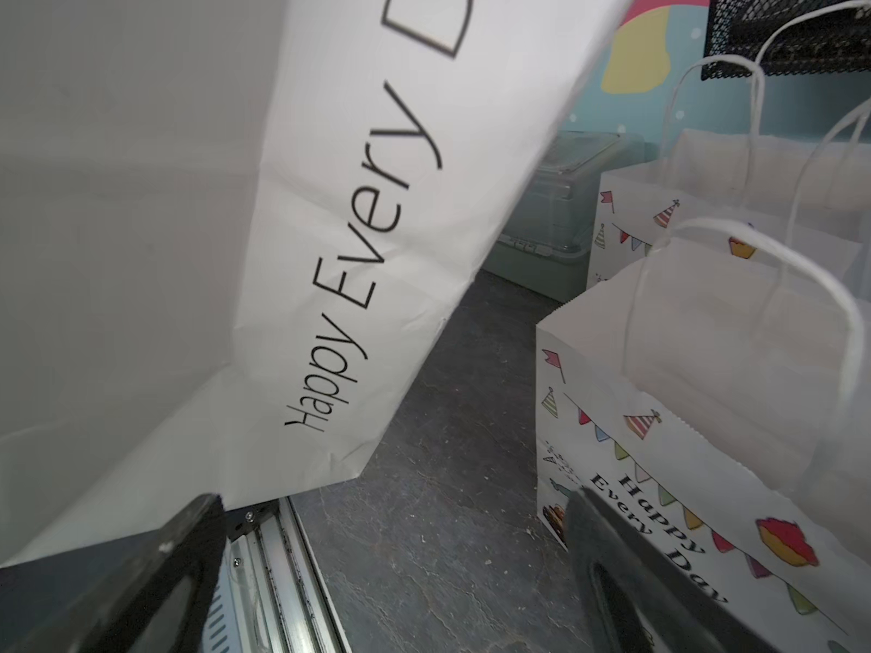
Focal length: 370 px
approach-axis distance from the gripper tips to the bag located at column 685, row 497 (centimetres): 8.5
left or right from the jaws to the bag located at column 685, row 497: right
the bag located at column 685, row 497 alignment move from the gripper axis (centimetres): 17.0 right; 9.6 down
